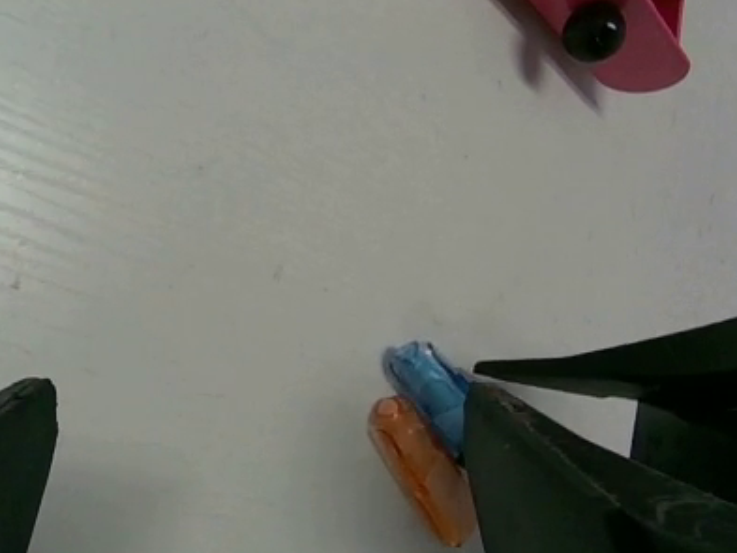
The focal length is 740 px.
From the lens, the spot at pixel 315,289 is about 0.28 metres away.
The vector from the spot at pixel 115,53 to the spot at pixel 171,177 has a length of 0.04 metres.
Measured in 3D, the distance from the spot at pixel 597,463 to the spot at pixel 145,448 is 0.16 metres.
